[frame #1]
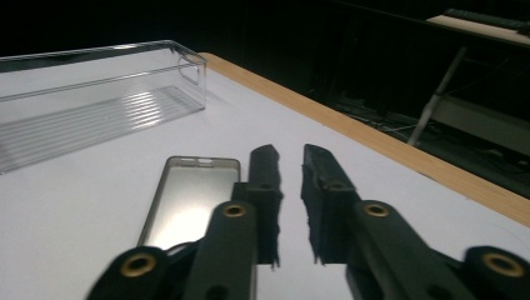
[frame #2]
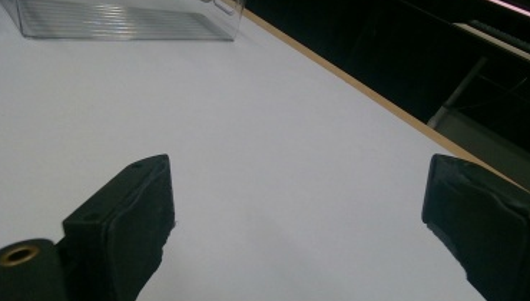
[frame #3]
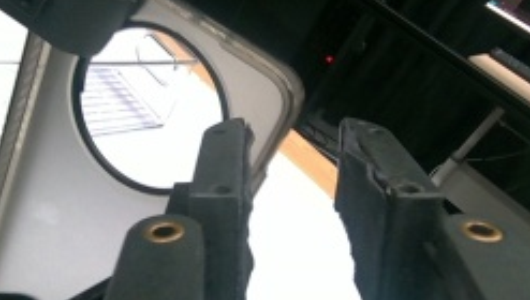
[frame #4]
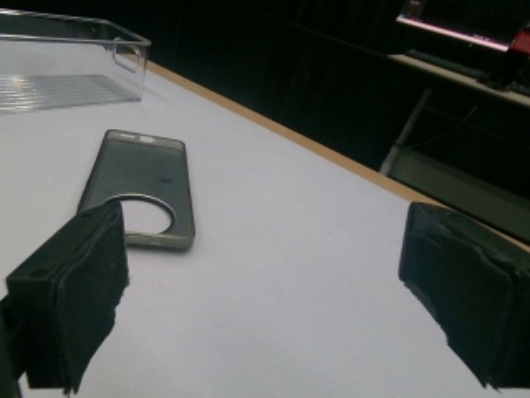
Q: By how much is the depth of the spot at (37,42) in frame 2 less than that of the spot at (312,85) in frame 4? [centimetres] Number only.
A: 135.8
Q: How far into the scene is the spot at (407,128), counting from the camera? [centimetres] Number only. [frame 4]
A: 163.7
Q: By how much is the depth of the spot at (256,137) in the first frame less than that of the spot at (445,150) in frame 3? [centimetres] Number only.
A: 170.3
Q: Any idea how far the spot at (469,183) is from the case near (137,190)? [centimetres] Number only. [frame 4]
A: 166.5
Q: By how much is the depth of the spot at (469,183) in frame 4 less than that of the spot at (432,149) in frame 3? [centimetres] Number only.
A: 46.5
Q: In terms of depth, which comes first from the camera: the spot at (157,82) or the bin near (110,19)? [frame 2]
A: spot at (157,82)
